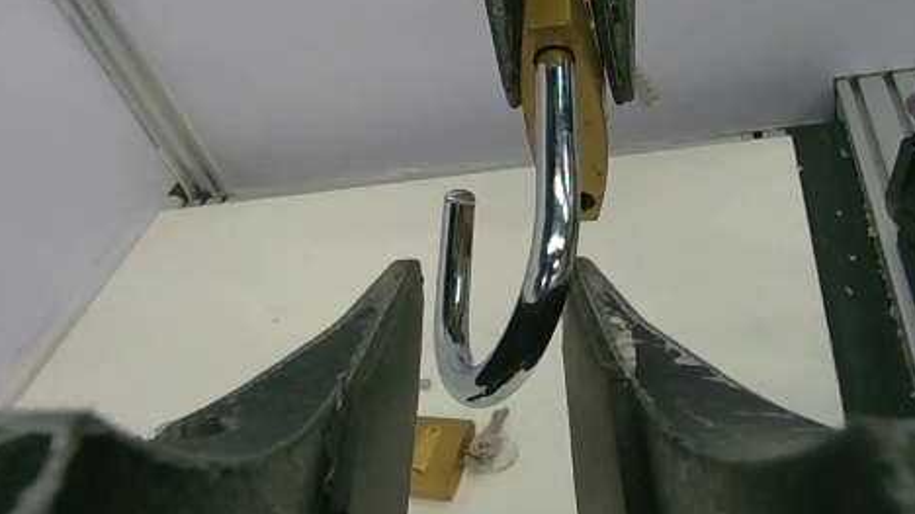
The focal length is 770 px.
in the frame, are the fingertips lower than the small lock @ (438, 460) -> no
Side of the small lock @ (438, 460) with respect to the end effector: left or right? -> left
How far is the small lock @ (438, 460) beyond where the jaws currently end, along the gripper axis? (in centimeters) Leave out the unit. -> 9.5
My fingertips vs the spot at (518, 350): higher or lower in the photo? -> higher
